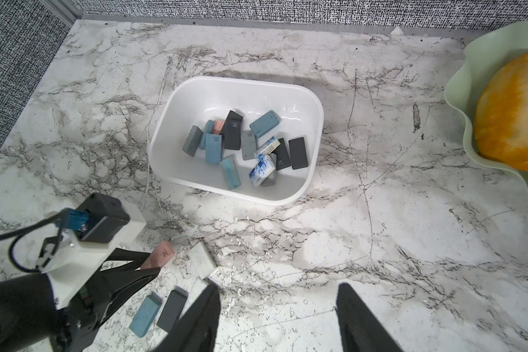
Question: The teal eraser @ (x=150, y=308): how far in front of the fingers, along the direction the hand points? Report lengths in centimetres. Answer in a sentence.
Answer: The teal eraser @ (x=150, y=308) lies ahead of the gripper tips, along the gripper axis, by 13.6 cm.

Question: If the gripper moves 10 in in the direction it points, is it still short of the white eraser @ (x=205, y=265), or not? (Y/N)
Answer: N.

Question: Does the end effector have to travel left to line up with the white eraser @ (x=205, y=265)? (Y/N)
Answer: Y.

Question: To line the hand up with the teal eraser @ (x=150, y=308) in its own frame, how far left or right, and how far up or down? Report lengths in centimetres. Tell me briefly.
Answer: Shift 19.0 cm left and 21.2 cm down.

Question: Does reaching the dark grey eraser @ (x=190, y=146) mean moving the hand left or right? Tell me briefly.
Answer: The dark grey eraser @ (x=190, y=146) lies to the gripper's left.

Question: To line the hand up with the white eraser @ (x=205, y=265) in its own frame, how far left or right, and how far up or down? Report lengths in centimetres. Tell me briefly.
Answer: The gripper should go 11.1 cm left and 16.2 cm down.

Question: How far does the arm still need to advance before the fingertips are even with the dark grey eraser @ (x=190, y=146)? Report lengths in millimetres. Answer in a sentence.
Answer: The forward distance from the fingertips along the approach axis to the dark grey eraser @ (x=190, y=146) is 282 mm.

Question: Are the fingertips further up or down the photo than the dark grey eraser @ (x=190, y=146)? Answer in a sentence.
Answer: The fingertips are further down in the photo.

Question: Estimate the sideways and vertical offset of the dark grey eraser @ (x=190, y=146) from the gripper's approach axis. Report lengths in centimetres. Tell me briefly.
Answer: You'd move 15.4 cm left and 3.3 cm down.

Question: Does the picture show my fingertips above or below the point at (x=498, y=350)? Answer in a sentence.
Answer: In the picture, the fingertips are above the point at (x=498, y=350).

